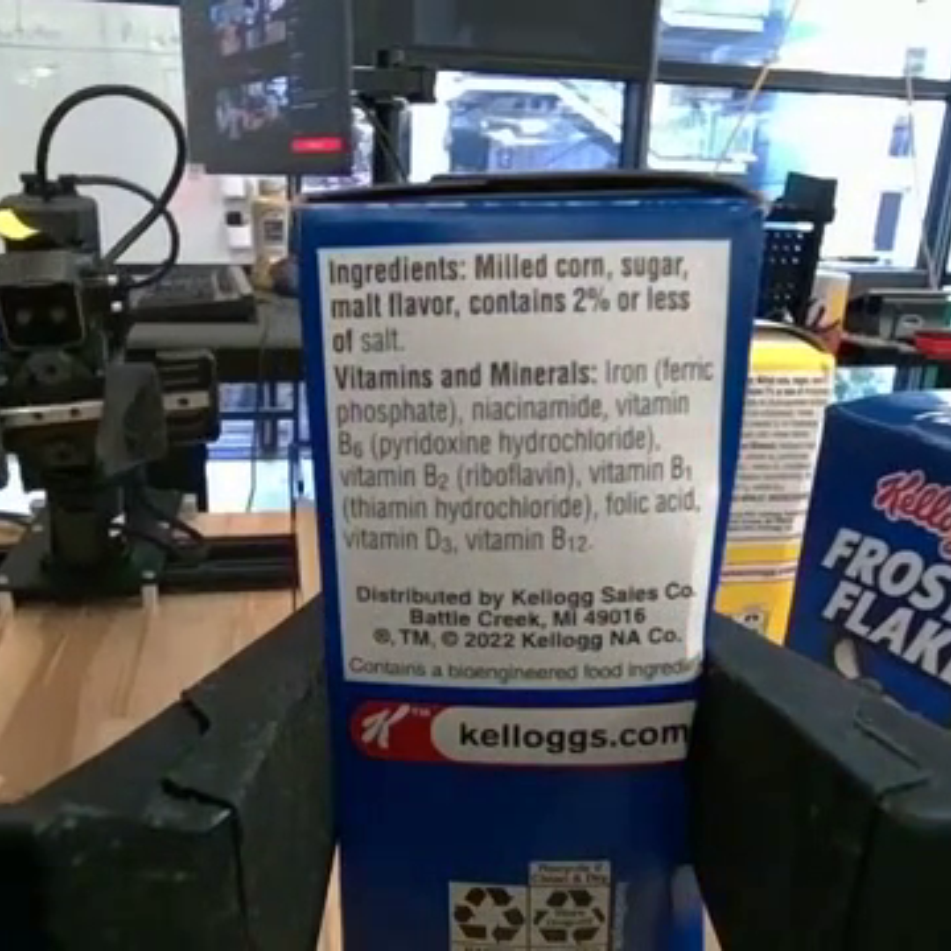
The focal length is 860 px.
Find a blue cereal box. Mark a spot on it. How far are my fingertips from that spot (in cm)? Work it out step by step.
Where the fingertips would meet: at (511, 622), depth ≈ 10.9 cm
Blue cereal box: at (529, 305), depth ≈ 7.2 cm
Forward = object depth − fingertip depth = 7.2 − 10.9 = -3.7 cm
Right of the fingertips ≈ -0.2 cm
Down from the fingertips ≈ -3.3 cm
Distance = √(forward² + right² + down²) = √((-3.7)² + (-0.2)² + (-3.3)²) = 5.0 cm
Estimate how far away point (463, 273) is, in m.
0.07
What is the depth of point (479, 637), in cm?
8.1
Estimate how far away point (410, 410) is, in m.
0.07
